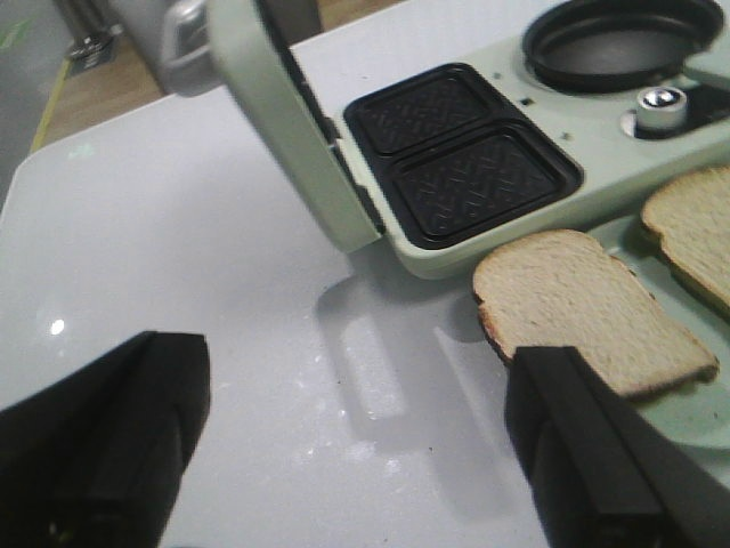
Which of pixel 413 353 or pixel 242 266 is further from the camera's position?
pixel 242 266

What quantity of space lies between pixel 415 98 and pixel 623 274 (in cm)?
28.2

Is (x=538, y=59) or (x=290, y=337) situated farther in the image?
(x=538, y=59)

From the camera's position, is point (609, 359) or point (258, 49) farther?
point (609, 359)

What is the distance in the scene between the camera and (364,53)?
31.17 inches

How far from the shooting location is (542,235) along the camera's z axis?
401 mm

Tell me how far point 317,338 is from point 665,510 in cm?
39.4

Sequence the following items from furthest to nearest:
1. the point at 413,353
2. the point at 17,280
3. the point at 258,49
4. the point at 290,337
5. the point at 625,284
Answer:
the point at 17,280 > the point at 290,337 > the point at 413,353 > the point at 625,284 > the point at 258,49

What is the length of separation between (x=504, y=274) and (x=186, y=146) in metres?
0.513

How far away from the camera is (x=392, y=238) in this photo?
0.420 meters

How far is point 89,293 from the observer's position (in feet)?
1.900

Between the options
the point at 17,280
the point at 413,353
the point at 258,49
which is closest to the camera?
the point at 258,49

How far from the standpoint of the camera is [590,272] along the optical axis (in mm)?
374

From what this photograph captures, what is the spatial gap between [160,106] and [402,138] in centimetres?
50.0

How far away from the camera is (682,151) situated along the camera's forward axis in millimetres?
402

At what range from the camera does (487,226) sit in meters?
0.401

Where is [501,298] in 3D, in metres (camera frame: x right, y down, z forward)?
(0.091, 0.033, 0.375)

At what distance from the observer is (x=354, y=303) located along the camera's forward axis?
468 mm

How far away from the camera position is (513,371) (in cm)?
10.8

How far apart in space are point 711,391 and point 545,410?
1.012 feet

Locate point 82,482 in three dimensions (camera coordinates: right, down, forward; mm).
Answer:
(-35, 29, 71)

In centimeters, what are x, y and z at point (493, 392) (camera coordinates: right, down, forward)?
(8.6, 9.7, 38.0)

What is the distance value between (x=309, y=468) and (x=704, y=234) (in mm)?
307
